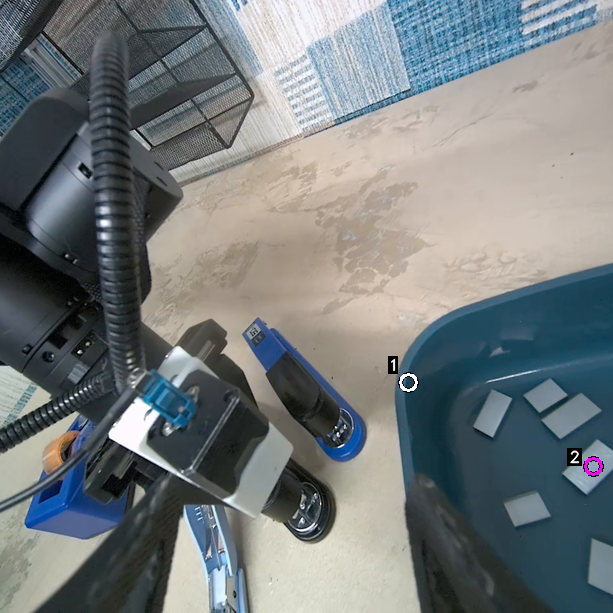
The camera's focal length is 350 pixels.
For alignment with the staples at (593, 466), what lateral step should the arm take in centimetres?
16 centimeters right, approximately.

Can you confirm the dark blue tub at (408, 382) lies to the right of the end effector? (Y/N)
Y.

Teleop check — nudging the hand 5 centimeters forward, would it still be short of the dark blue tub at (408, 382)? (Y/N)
Y.

